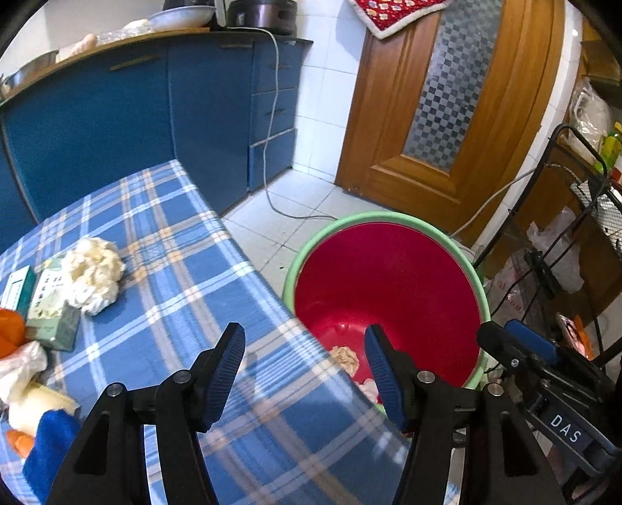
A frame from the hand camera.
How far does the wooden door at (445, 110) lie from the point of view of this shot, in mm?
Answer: About 828mm.
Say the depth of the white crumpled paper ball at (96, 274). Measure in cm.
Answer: Maybe 13.4cm.
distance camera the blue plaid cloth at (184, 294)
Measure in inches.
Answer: 7.0in, roughly.
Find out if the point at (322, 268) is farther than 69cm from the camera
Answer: No
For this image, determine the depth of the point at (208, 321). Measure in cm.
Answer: Somewhere near 16.5cm.
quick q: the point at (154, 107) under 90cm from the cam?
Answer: Yes
